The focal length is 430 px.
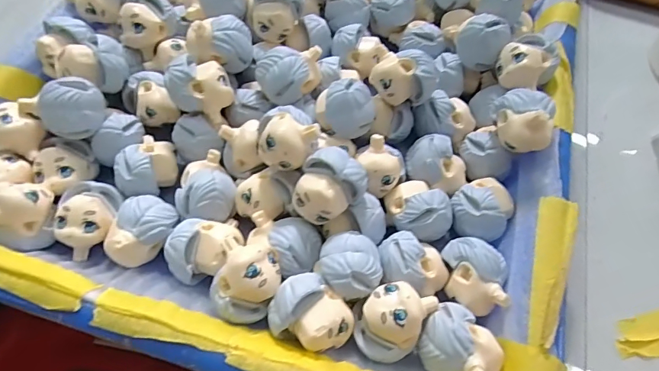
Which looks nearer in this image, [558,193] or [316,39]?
[558,193]

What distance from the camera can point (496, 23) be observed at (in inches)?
7.39

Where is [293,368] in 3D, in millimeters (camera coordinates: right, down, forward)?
(-11, 56, 131)

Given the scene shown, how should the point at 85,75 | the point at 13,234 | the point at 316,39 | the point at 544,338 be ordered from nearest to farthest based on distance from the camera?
the point at 544,338 < the point at 13,234 < the point at 85,75 < the point at 316,39

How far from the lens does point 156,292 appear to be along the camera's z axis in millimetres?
150

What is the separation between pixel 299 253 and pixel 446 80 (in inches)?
4.34

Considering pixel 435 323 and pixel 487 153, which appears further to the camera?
pixel 487 153

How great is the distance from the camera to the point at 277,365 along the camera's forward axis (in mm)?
131

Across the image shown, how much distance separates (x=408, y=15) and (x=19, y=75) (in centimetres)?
18.6

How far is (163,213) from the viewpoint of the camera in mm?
164

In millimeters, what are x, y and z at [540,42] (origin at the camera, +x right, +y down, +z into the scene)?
(91, -62, 184)

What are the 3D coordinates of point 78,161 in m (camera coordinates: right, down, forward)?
(-0.103, -0.010, 0.175)

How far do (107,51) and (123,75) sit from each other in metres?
0.012

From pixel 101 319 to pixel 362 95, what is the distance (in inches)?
4.81

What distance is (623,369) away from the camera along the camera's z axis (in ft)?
0.521

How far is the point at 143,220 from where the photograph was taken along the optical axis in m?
0.158

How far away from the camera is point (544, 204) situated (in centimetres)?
15.9

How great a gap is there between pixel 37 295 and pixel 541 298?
0.544 feet

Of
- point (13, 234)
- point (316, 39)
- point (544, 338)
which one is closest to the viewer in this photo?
point (544, 338)

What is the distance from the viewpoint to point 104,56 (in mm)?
178

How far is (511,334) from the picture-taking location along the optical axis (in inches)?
5.64

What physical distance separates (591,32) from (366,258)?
8.32 inches
